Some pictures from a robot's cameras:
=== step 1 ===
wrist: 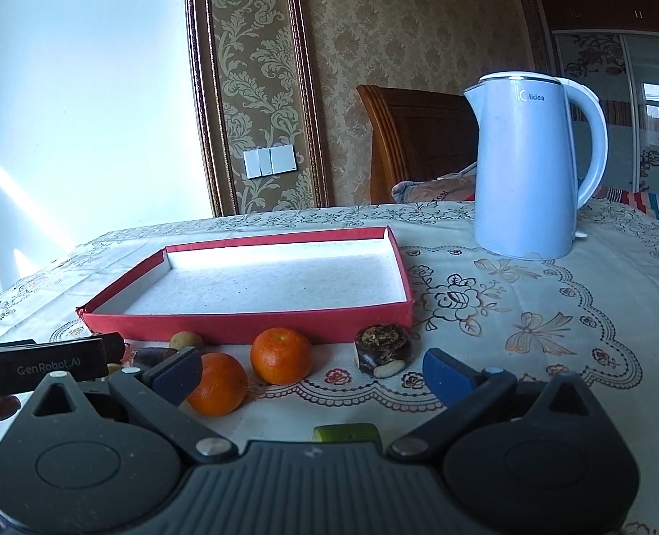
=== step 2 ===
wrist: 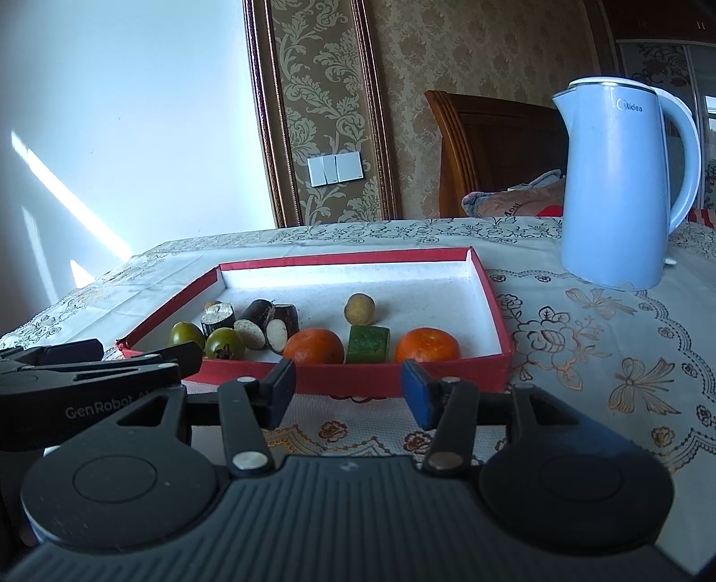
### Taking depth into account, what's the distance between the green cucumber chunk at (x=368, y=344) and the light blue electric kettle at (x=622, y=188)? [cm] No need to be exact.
31 cm

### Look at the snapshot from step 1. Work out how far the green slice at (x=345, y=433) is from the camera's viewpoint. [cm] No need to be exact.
15 cm

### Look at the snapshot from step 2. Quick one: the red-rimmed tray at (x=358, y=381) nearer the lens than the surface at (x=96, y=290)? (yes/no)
yes

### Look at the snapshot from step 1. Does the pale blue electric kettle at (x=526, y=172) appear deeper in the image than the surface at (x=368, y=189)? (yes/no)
no

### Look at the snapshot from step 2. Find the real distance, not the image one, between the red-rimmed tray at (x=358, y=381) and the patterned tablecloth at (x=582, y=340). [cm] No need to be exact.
19 cm

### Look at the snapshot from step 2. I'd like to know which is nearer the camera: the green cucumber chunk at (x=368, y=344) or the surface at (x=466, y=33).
the green cucumber chunk at (x=368, y=344)

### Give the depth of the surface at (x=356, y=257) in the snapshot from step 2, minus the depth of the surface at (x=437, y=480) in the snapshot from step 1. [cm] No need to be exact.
33 cm

